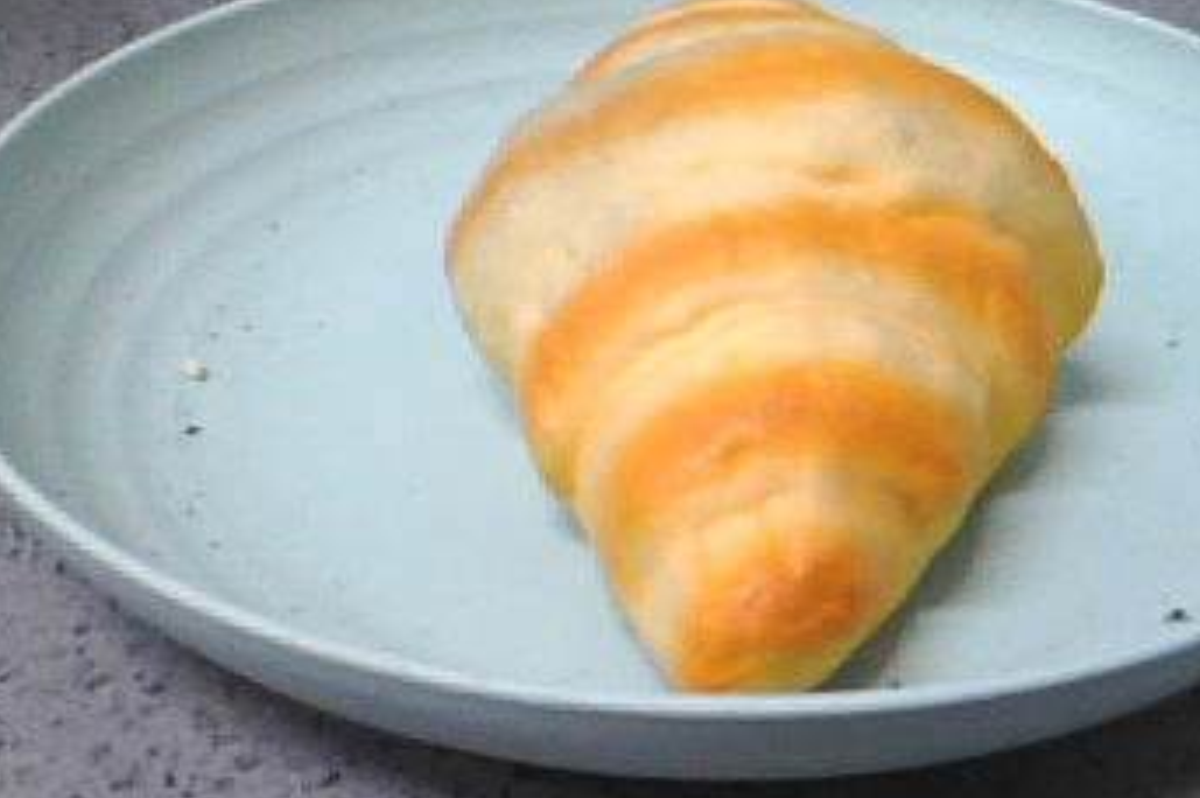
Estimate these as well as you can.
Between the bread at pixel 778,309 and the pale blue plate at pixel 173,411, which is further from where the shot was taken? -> That's the pale blue plate.
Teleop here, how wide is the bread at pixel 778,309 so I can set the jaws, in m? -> 0.074 m
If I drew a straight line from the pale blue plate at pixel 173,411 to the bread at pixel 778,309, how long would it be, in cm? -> Somewhere around 9.2 cm.
